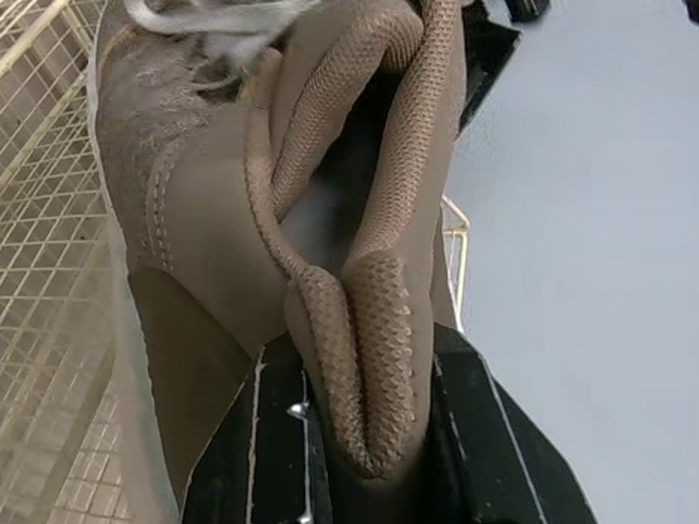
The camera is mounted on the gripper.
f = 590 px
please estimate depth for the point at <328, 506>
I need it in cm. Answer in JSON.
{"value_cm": 6}
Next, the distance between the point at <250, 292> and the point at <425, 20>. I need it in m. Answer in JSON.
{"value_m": 0.05}
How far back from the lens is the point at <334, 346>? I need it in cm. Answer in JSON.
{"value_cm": 7}
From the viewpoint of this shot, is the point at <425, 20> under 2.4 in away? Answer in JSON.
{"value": false}
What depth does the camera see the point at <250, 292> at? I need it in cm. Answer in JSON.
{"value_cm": 9}
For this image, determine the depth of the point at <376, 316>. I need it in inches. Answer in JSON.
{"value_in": 3}
